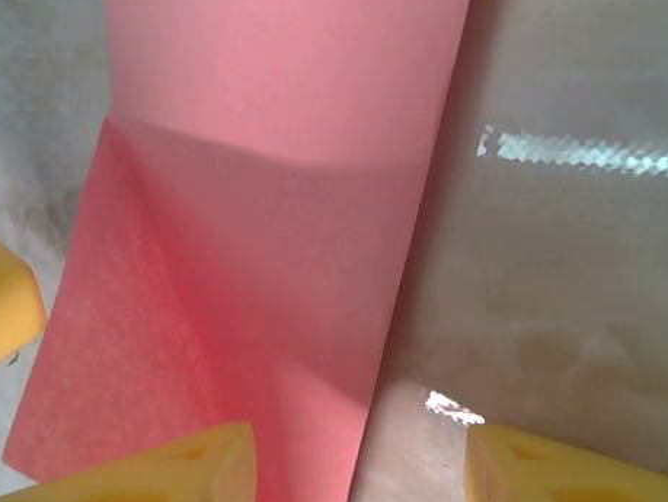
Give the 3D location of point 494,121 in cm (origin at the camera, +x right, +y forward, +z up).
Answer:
(2.3, 8.0, 1.8)

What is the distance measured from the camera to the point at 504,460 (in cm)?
7.5

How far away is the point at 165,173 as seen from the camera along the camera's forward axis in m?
0.138

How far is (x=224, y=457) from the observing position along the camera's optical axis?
0.256 ft

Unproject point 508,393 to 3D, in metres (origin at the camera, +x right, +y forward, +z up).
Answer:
(0.027, 0.087, -0.022)

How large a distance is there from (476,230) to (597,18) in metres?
0.033

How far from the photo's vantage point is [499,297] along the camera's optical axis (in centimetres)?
8.5

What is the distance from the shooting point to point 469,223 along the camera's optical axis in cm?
8.6

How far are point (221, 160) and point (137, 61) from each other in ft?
0.125

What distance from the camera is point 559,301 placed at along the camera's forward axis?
79mm

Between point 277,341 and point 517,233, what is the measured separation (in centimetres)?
5.8

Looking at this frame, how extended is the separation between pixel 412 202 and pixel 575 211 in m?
0.026

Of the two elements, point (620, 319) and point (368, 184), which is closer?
point (620, 319)

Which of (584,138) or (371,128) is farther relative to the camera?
(371,128)

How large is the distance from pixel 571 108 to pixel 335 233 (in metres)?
0.047

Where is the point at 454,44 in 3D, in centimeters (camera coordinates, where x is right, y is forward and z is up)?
(1.8, 8.2, 3.0)

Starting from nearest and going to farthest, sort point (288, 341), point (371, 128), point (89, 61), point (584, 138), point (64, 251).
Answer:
point (584, 138) → point (371, 128) → point (288, 341) → point (89, 61) → point (64, 251)

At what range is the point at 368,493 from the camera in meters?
0.112

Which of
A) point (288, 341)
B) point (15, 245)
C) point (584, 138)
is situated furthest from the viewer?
point (15, 245)

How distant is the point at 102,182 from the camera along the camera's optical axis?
0.490 ft

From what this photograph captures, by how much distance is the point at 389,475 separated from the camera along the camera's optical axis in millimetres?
108

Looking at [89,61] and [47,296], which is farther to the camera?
[47,296]

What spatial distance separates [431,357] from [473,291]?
1.5 centimetres
